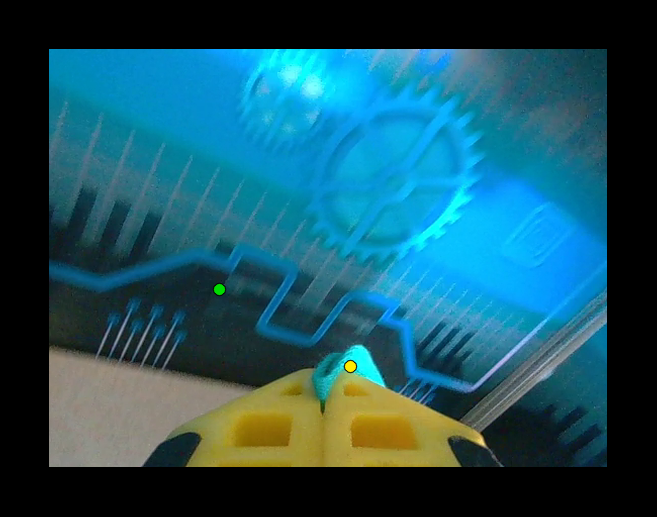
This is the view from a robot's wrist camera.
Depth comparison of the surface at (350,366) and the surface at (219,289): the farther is the surface at (219,289).
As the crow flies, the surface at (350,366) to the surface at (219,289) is 22.7 inches.
